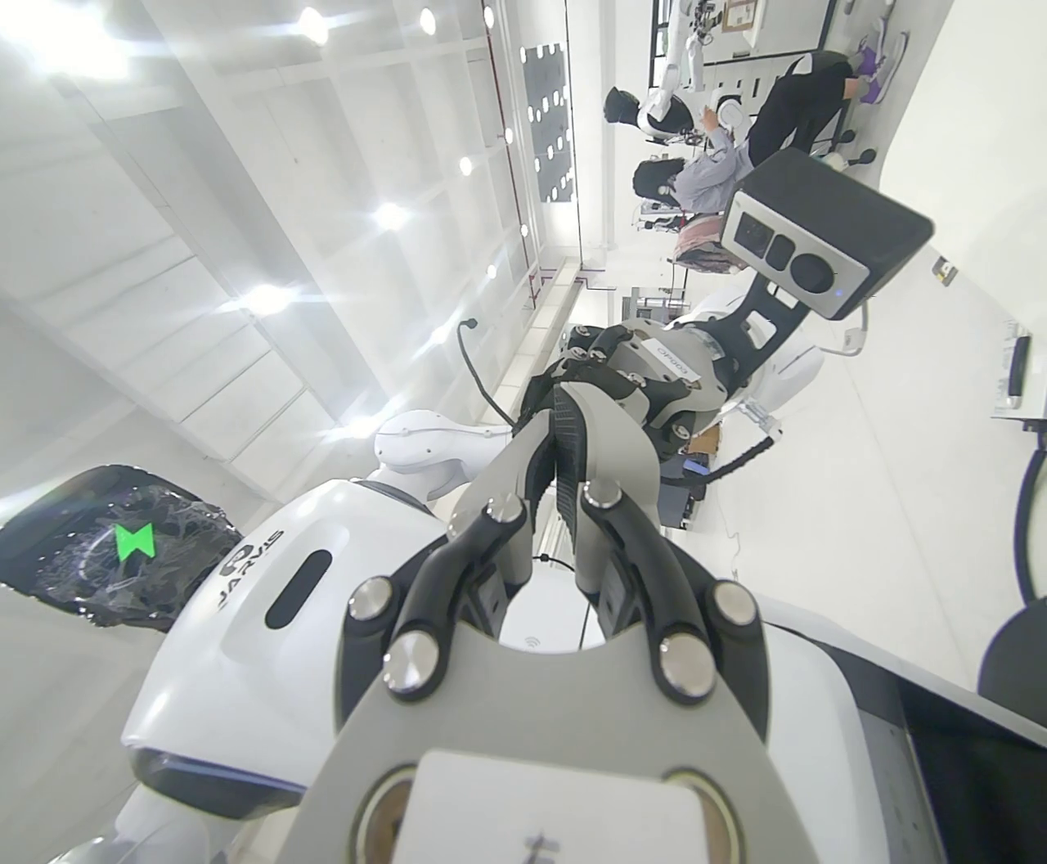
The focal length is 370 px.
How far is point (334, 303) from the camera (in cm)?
364.6
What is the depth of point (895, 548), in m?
1.280
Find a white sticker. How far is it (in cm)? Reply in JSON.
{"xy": [470, 808], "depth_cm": 4.3}
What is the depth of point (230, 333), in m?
3.081
